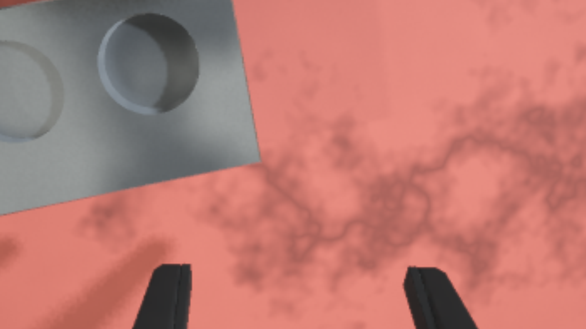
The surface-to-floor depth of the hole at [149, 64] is 10 mm.
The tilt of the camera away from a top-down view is 19 degrees.
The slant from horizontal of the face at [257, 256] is 0 degrees.
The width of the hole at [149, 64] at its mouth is 23 mm.
